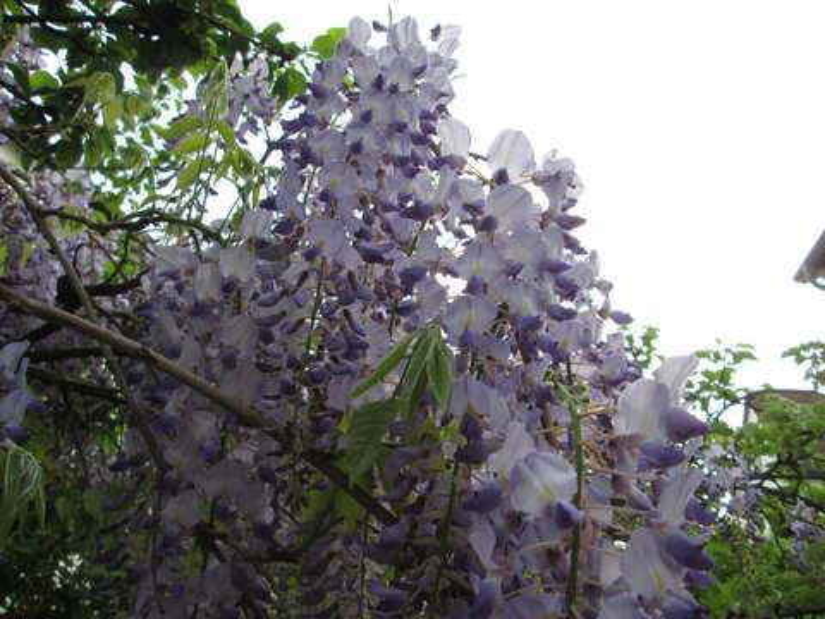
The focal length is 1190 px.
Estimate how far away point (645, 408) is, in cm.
35.4
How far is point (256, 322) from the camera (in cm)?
44.6
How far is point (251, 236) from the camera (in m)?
0.467
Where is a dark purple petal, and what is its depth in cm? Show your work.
Position in the image: (686, 552)
Edge pixels: (666, 537), (712, 568)
Size in the image = sqrt((712 - 666)^2 + (568 - 537)^2) = 55 px
Physical size: about 1.5 cm
Distance = focal length * physical size / size in the image = 1190 * 1.5 / 55 = 32.5 cm
